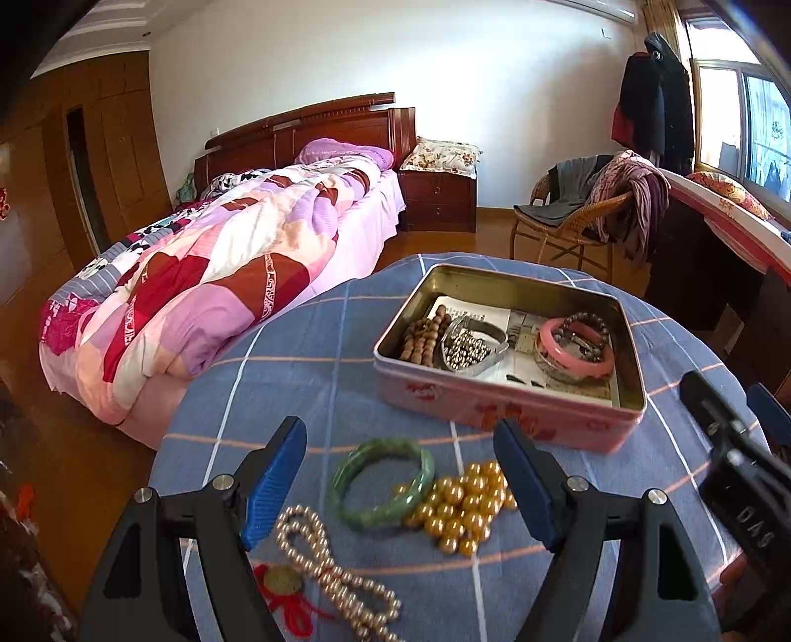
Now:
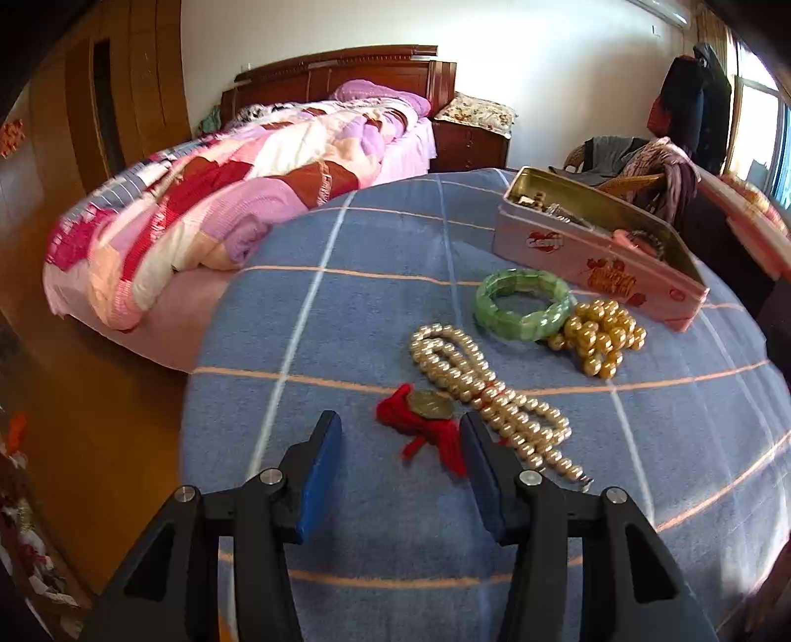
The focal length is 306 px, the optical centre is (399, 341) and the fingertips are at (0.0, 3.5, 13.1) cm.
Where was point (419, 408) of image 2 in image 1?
[271, 584]
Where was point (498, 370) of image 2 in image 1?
[347, 550]
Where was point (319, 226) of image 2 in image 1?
[221, 385]
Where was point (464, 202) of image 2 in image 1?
[367, 325]
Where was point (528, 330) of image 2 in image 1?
[368, 523]
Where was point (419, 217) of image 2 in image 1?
[312, 361]
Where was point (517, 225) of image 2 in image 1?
[392, 378]
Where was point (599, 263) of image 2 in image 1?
[490, 407]
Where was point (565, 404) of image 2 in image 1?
[408, 583]
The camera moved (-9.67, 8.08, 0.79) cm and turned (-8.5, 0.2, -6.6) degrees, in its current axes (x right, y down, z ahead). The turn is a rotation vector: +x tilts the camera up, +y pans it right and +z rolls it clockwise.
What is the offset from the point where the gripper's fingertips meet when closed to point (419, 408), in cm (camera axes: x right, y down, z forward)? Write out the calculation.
Match in image 1: (271, 584)
Lens distortion: too large to triangulate
Depth ≈ 13.2 cm
Right of the camera = (x - centre x) * depth / focal length = (419 - 399) * 13.2 / 306 = 0.9 cm
Down from the camera = (y - centre y) * depth / focal length = (408 - 341) * 13.2 / 306 = 2.9 cm
From the fingertips = (right, down, depth) - fingertips = (0.9, 2.9, 13.2) - (0.0, 3.5, 13.1) = (0.9, -0.6, 0.1) cm
Is that point where the fingertips would close? yes
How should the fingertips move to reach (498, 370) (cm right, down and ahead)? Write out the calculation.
Match in image 1: (347, 550)
Lens distortion: too large to triangulate
Depth ≈ 15.5 cm
Right of the camera ≈ 5.2 cm
Down from the camera ≈ 1.5 cm
From the fingertips = (right, down, depth) - fingertips = (5.2, 1.5, 15.5) - (0.0, 3.5, 13.1) = (5.2, -2.0, 2.4) cm
Is that point where the fingertips would close? no
